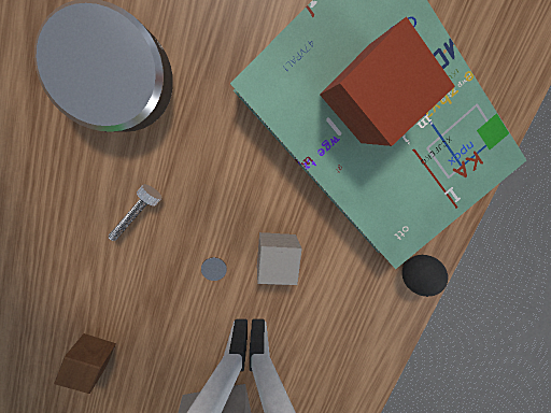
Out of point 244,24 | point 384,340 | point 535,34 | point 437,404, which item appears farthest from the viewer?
point 437,404

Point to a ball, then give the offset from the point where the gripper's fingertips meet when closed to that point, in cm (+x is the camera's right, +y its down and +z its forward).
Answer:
[424,275], offset (15.3, -1.6, 7.4)

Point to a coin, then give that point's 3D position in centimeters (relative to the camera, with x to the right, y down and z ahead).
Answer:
(213, 269), at (-6.0, 6.1, 27.3)

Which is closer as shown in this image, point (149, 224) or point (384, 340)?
point (149, 224)

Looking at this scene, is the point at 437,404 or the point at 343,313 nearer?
the point at 343,313

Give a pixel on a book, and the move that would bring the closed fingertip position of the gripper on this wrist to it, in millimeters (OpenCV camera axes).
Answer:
(373, 176), offset (97, -103, 45)

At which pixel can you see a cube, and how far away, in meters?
(387, 86), 0.163 meters

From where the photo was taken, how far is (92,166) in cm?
24.1

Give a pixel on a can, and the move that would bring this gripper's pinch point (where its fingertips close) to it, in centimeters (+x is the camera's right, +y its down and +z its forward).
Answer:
[102,67], offset (-10.2, -17.5, 0.9)

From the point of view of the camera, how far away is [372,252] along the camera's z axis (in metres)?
0.285

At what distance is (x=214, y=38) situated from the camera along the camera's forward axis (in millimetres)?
224

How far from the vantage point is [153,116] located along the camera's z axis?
21.7 centimetres

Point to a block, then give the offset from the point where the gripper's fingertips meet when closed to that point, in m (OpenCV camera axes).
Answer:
(278, 259), offset (0.019, -0.034, 0.057)

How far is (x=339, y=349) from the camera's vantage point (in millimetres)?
312

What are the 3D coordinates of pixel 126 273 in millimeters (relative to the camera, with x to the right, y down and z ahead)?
(-143, 64, 268)

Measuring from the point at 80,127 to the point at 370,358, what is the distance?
372 millimetres

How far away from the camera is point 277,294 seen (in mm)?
288

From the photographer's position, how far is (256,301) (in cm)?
28.8

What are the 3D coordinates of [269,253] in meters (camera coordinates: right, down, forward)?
(-0.005, 0.040, 0.237)

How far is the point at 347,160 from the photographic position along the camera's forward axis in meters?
0.223

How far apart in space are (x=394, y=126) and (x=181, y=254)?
0.695 ft

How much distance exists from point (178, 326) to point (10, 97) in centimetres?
24.6

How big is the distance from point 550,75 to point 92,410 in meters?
0.567
